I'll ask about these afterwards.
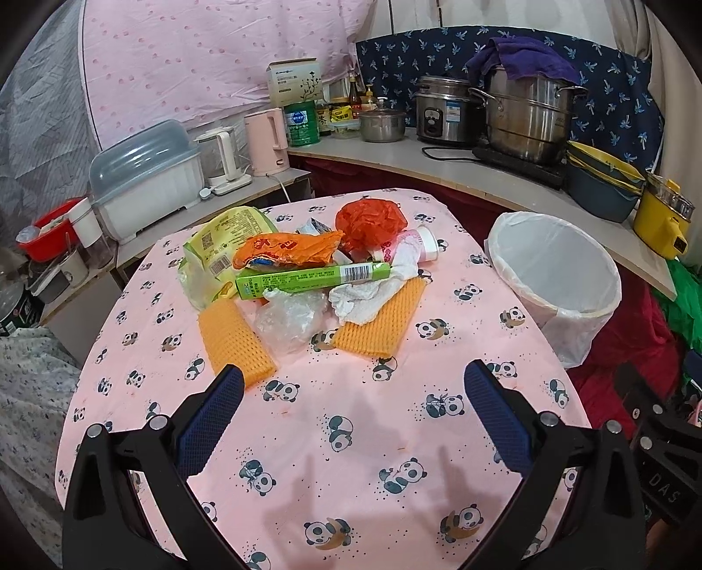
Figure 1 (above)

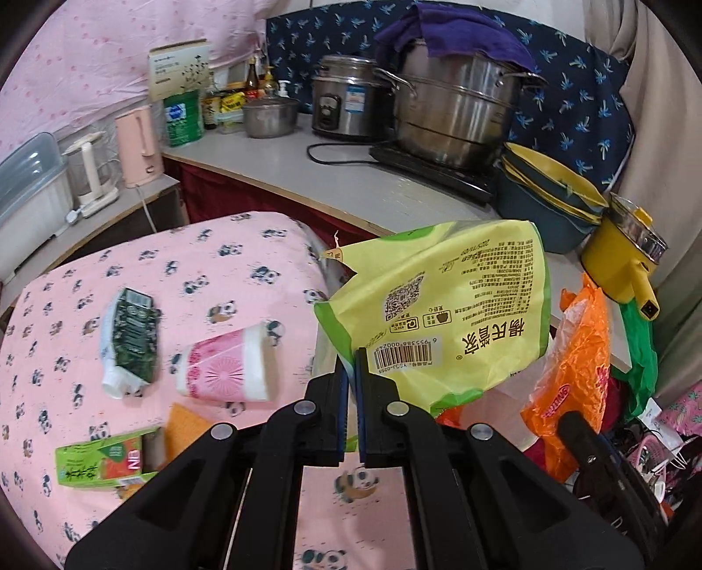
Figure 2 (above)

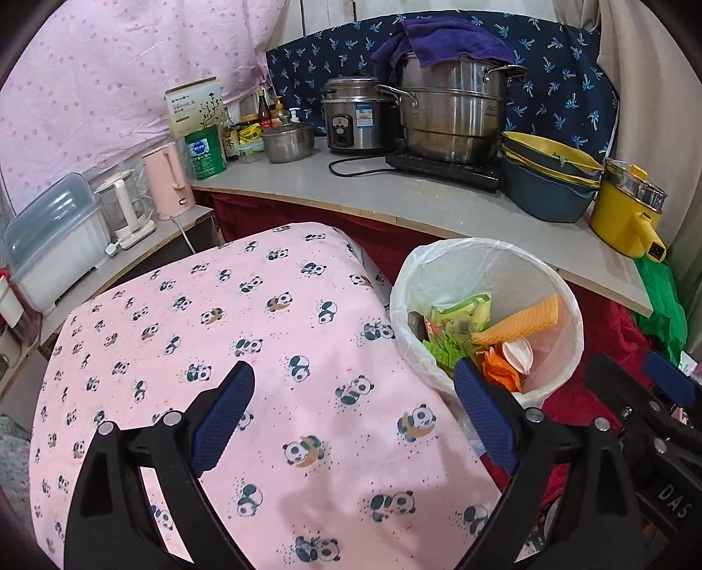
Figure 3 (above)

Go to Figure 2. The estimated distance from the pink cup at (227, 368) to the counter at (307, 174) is 418 millimetres.
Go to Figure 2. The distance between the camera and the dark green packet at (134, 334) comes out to 215 millimetres.
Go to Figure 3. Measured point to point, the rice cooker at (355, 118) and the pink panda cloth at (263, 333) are 672 millimetres apart.
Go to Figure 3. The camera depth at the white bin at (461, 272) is 398 millimetres.
